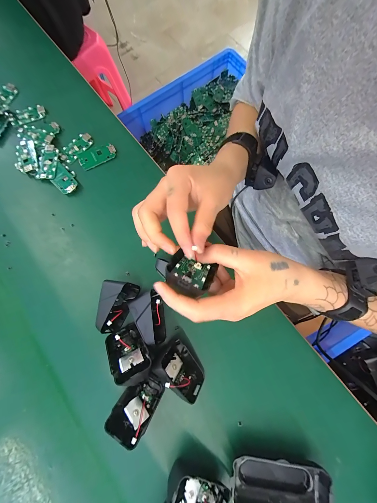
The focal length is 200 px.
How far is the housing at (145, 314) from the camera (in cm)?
26.6
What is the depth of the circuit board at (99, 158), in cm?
35.0
